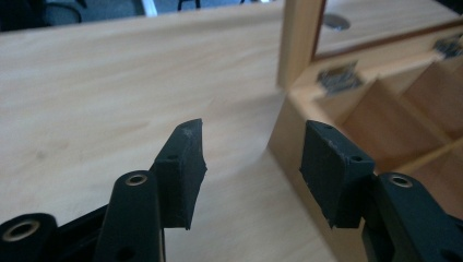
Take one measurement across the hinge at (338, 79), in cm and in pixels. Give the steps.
True size ≈ 1.9 cm
Opposite edges: (336, 68), (342, 91)
Size in pixels = √((342 - 336)² + (91 - 68)²) = 24 px
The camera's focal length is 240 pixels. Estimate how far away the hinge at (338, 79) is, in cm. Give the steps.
Distance = focal length · true size / size in pixels = 240 · 1.9 / 24 = 19.0 cm
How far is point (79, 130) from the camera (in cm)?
22.4
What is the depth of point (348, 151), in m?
0.078
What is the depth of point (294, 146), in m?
0.183
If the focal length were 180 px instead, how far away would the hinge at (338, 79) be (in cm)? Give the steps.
Distance = focal length · true size / size in pixels = 180 · 1.9 / 24 = 14.2 cm
